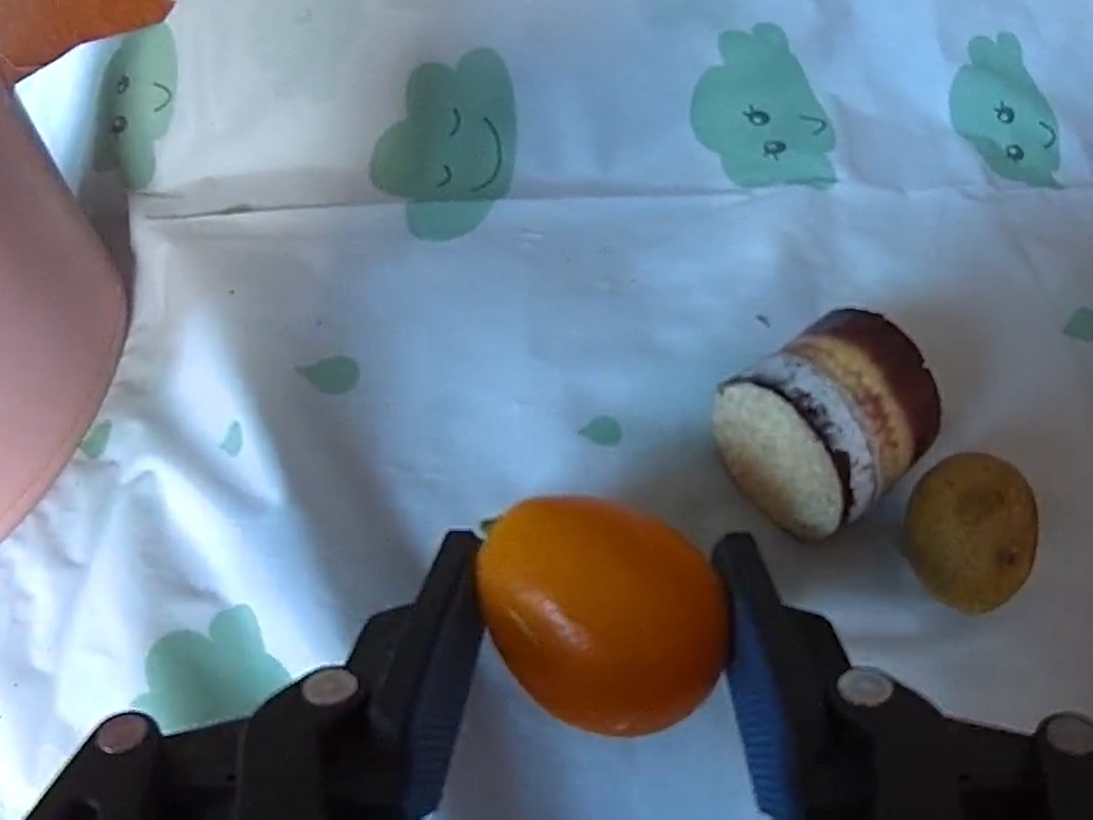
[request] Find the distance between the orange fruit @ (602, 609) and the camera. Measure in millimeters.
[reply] about 92mm
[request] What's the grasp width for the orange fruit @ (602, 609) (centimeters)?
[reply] about 3.5cm
